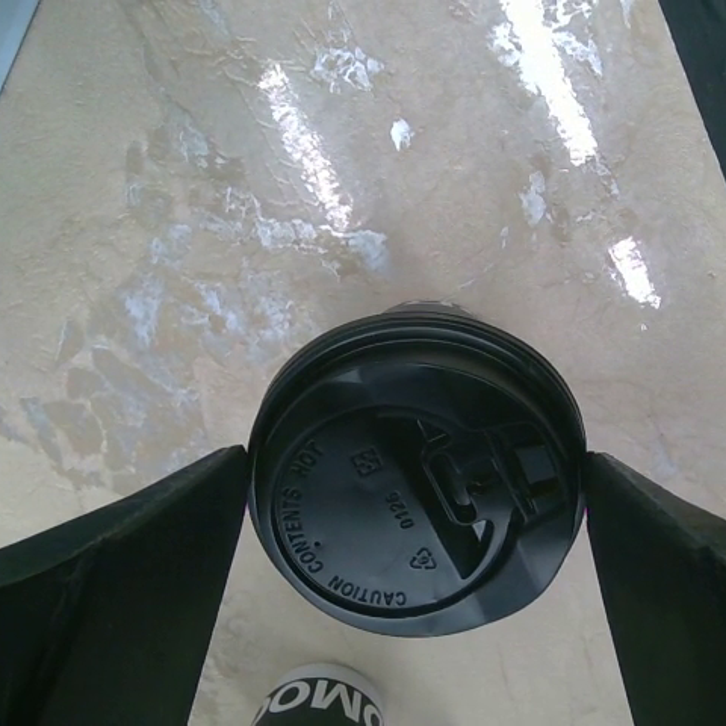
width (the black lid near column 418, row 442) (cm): 8.0
